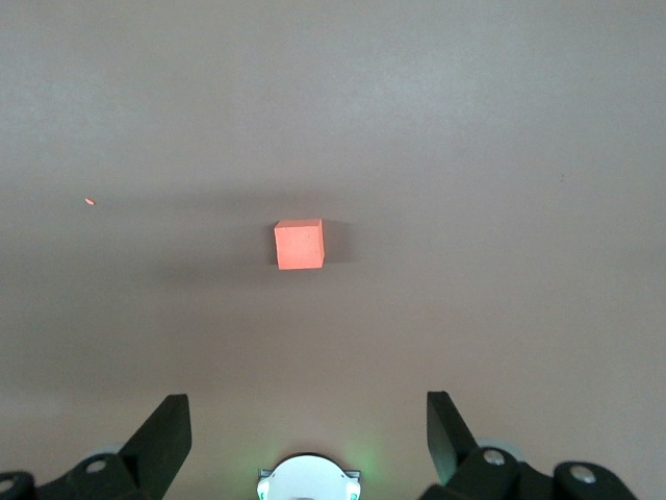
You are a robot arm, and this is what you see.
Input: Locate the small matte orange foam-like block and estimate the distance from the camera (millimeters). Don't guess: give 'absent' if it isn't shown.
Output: 300,243, 553 mm
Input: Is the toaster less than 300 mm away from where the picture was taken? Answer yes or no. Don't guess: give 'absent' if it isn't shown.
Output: absent
